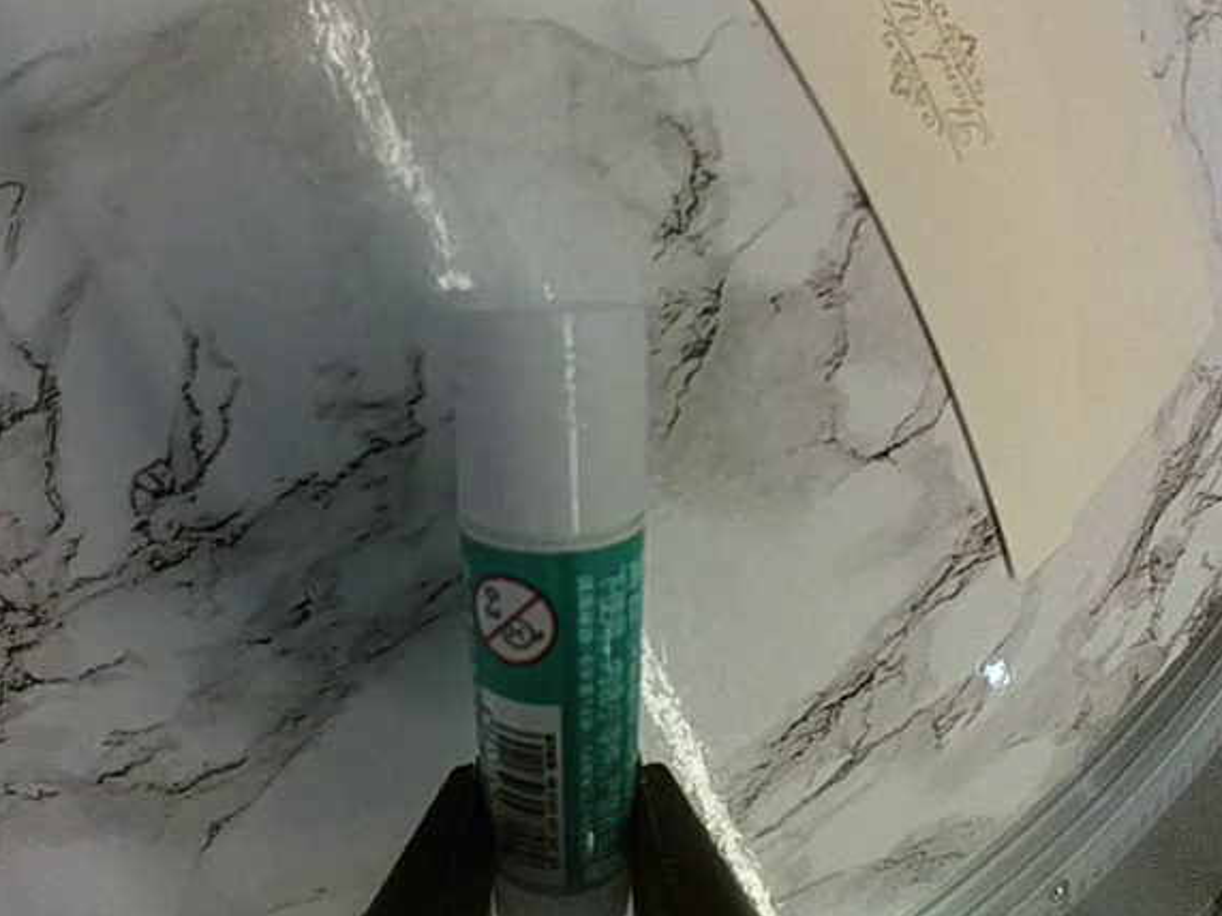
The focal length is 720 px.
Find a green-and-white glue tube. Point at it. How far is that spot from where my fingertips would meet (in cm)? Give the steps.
Where the fingertips would meet: at (561, 796), depth ≈ 9.3 cm
Green-and-white glue tube: at (548, 375), depth ≈ 6.5 cm
Forward = object depth - fingertip depth = 6.5 - 9.3 = -2.8 cm
Right of the fingertips ≈ -0.1 cm
Down from the fingertips ≈ -5.7 cm
Distance = sqrt(forward^2 + right^2 + down^2) = sqrt((-2.8)^2 + (-0.1)^2 + (-5.7)^2) = 6.4 cm
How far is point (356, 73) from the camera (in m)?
0.089
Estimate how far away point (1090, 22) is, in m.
0.117
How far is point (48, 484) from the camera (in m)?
0.089
